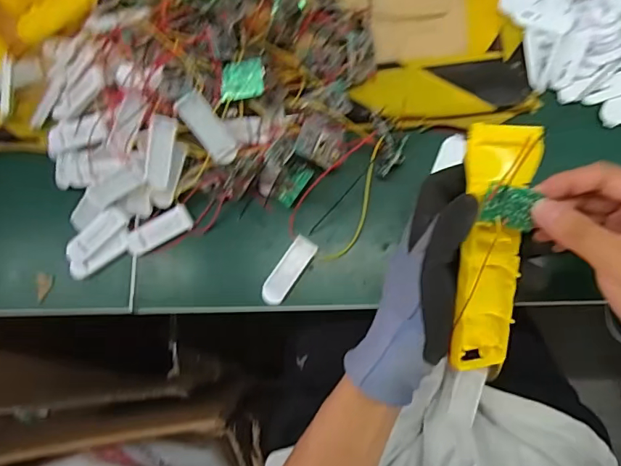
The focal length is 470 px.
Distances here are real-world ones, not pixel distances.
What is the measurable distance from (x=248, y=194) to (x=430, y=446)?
270 millimetres

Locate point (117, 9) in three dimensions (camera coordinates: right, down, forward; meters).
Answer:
(-0.151, -0.175, 0.370)

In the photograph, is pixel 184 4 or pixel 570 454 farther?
pixel 570 454

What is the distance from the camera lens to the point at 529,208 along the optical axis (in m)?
0.283

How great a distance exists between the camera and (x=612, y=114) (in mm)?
368

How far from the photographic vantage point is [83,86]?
0.381 metres

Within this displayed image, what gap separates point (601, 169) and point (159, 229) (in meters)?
0.332

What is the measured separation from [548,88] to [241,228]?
0.284m

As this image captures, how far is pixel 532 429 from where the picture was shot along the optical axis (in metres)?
0.408

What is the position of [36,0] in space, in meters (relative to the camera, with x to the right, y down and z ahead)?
(-0.234, -0.199, 0.406)

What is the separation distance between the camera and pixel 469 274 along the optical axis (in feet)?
0.971

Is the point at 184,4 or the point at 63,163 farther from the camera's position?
the point at 63,163

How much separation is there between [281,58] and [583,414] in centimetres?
45.3

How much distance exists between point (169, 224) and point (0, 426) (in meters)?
0.897

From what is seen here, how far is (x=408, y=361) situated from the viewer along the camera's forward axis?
0.280m

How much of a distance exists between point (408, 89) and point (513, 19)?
10.2cm

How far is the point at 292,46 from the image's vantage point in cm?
38.9

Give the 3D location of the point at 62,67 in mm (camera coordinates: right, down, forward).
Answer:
(-212, -142, 407)

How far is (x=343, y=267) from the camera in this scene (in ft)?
1.272

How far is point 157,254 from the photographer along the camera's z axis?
40.7 cm

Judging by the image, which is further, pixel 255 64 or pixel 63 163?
pixel 63 163
